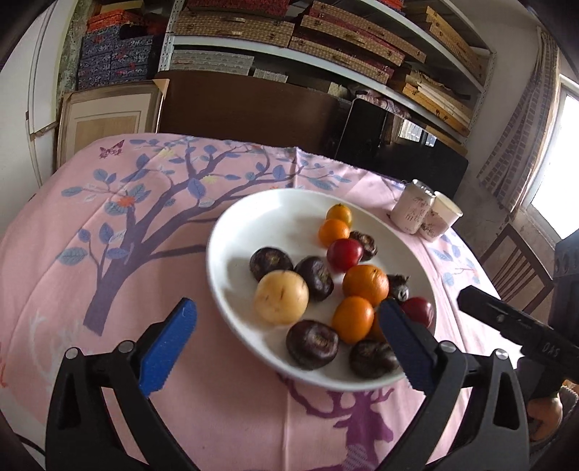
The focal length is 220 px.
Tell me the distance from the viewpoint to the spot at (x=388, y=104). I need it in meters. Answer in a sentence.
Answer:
That's 0.98 m.
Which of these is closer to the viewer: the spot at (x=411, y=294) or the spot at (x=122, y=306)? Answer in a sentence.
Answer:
That's the spot at (x=122, y=306).
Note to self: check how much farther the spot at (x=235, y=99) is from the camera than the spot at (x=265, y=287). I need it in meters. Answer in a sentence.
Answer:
The spot at (x=235, y=99) sits 0.69 m further back.
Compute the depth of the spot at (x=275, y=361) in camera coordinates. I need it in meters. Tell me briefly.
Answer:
Estimated at 0.13 m.
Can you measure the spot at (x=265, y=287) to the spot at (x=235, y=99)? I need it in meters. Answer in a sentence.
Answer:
I'd say 0.98 m.
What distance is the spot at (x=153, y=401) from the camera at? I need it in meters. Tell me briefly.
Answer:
0.10 m or so.
